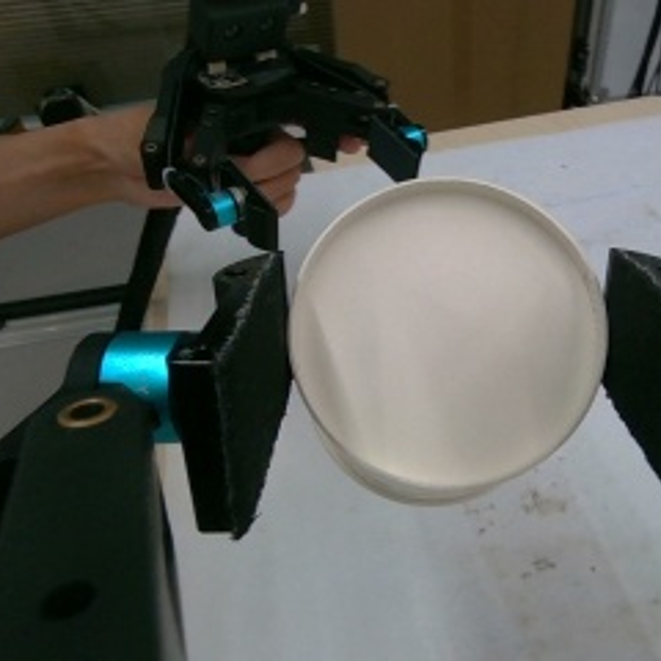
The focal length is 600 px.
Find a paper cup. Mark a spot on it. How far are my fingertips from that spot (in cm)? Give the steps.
Where the fingertips would meet: pixel (445, 364), depth ≈ 11.2 cm
Paper cup: pixel (450, 309), depth ≈ 10.4 cm
Forward = object depth - fingertip depth = 10.4 - 11.2 = -0.8 cm
Right of the fingertips ≈ 0.0 cm
Down from the fingertips ≈ -1.0 cm
Straight-line distance = √(forward² + right² + down²) = √((-0.8)² + 0.0² + (-1.0)²) = 1.3 cm
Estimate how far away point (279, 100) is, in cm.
30.5
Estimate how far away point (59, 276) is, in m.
1.606
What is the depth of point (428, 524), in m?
0.280
